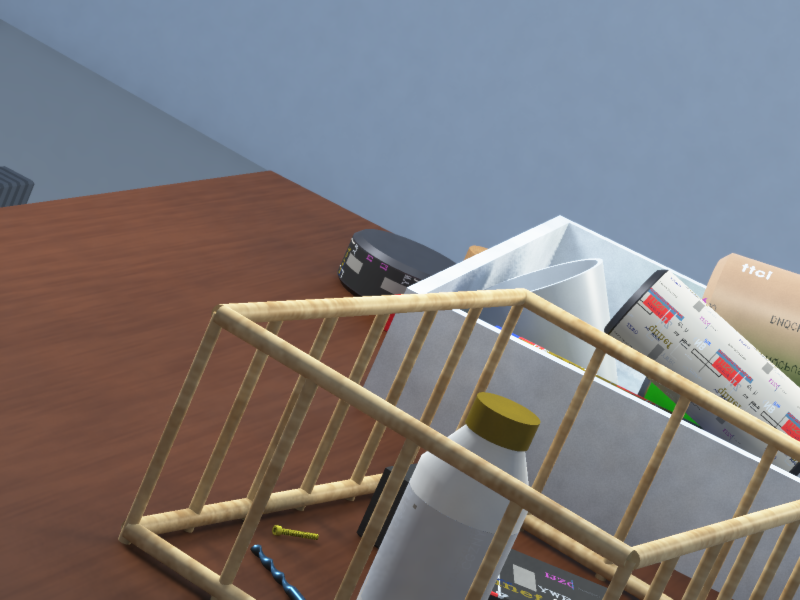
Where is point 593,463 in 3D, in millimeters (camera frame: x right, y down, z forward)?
(106, 90, 1438)

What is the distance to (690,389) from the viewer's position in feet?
4.38

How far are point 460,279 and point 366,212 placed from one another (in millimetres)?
4106

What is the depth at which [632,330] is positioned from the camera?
145.8 cm

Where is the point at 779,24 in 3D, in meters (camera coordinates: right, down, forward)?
(0.750, -0.544, 5.191)

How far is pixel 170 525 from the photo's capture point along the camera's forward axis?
45.72 inches

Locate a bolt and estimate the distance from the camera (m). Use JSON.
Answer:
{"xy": [294, 533], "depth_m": 1.231}

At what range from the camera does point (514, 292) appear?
1.37 meters

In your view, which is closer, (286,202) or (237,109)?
(286,202)

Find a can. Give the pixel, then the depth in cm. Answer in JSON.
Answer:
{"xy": [708, 361], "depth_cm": 144.9}

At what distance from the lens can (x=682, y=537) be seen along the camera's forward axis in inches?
42.24

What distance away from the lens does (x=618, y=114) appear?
535.8 cm

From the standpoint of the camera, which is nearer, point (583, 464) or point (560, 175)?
point (583, 464)

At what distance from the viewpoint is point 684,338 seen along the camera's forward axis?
1451mm

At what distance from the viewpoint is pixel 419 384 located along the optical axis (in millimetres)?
1460

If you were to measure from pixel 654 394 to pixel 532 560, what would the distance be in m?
0.36

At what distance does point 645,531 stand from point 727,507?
0.05 metres

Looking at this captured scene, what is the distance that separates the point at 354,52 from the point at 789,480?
4.29 metres

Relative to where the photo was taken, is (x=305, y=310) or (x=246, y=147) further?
(x=246, y=147)
